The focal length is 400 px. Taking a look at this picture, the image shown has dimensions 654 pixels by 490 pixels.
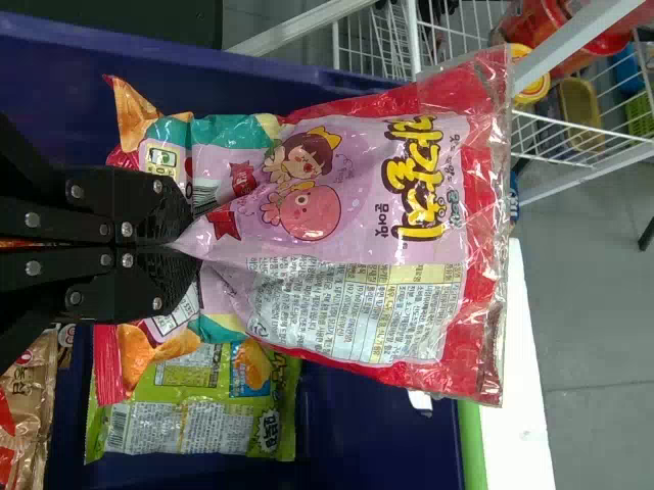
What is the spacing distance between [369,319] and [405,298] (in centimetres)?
1.7

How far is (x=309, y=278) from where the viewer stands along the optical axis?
0.521 ft

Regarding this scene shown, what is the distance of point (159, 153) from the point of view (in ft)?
0.593

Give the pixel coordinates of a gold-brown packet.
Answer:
(30, 407)

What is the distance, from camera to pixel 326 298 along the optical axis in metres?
0.160

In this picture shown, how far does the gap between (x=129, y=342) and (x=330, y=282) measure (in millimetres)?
90

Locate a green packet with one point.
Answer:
(189, 429)

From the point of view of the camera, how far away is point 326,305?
0.527ft

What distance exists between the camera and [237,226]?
0.153 m

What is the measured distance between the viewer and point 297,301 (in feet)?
0.537

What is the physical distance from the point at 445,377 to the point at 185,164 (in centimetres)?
14.7

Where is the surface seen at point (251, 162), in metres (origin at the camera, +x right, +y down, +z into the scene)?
(-0.036, -0.036, 0.181)

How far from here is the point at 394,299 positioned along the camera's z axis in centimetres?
15.3

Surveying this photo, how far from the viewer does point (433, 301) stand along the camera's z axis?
15.4 centimetres

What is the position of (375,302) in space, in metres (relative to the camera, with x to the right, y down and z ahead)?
(0.017, 0.023, 0.155)

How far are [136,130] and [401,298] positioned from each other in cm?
13.4
